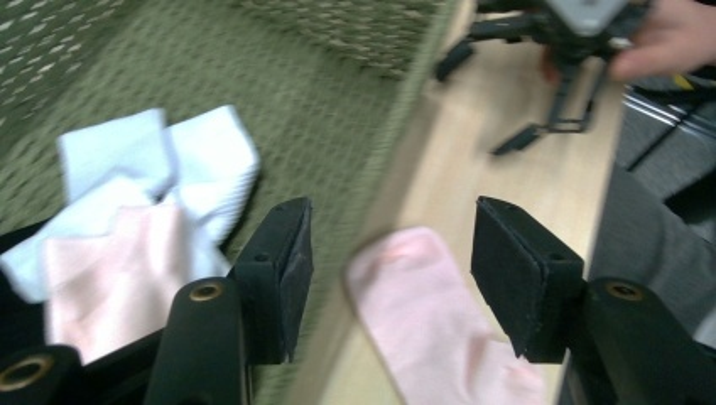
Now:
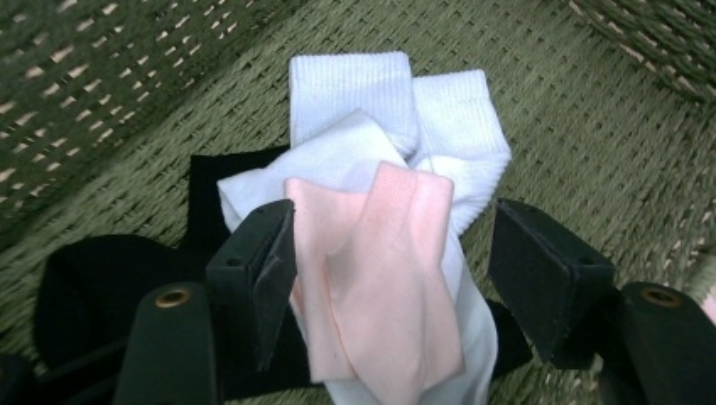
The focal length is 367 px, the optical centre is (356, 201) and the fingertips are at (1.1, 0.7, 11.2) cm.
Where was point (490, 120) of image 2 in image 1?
[241, 143]
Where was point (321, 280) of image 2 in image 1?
[71, 316]
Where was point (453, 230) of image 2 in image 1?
[205, 240]
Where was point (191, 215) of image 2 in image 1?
out of view
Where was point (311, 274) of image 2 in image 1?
[59, 312]
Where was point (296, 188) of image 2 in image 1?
[50, 245]
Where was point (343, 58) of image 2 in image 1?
[104, 126]
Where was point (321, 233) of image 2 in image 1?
[72, 274]
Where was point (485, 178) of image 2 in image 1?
[233, 190]
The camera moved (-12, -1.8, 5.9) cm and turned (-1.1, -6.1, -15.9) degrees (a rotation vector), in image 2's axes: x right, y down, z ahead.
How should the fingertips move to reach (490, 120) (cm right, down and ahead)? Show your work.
Match in image 1: (241, 143)
Lens distortion: small
Without the rotation = (241, 143) rotated by (1.1, 6.1, 15.9) degrees = (302, 114)
Disparity in x = 302 − 490 = -188 px
Pixels from centre = 302 − 356 = -54 px
Depth = (focal length × move right − pixels from centre × move ahead) / disparity = (367 × (-12) − (-54) × 5.9) / (-188) = (-4404 − (-318.6)) / (-188) = -4085.4 / (-188) = 21.7 cm
Right of the camera = (x − centre x) × depth / focal length = (490 − 356) × 21.7 / 367 = 7.9 cm
Down from the camera = (y − centre y) × depth / focal length = (120 − 201) × 21.7 / 367 = -4.8 cm
From the fingertips = (right, down, depth) − fingertips = (7.9, -4.8, 21.7) − (1.1, 0.7, 11.2) = (6.8, -5.5, 10.5) cm
If I closed now, would that point be between the fingertips? no
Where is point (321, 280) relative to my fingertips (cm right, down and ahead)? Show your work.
Match in image 1: (71, 316)
Lens distortion: small
Without the rotation = (71, 316) rotated by (1.1, 6.1, 15.9) degrees = (112, 229)
Disparity in x = 112 − 321 = -209 px
Pixels from centre = 112 − 356 = -244 px
Depth = (focal length × move right − pixels from centre × move ahead) / disparity = (367 × (-12) − (-244) × 5.9) / (-209) = (-4404 − (-1439.6)) / (-209) = -2964.4 / (-209) = 14.2 cm
Right of the camera = (x − centre x) × depth / focal length = (321 − 356) × 14.2 / 367 = -1.4 cm
Down from the camera = (y − centre y) × depth / focal length = (280 − 201) × 14.2 / 367 = 3.1 cm
From the fingertips = (right, down, depth) − fingertips = (-1.4, 3.1, 14.2) − (1.1, 0.7, 11.2) = (-2.5, 2.4, 3.0) cm
If I closed now, would that point be between the fingertips? no
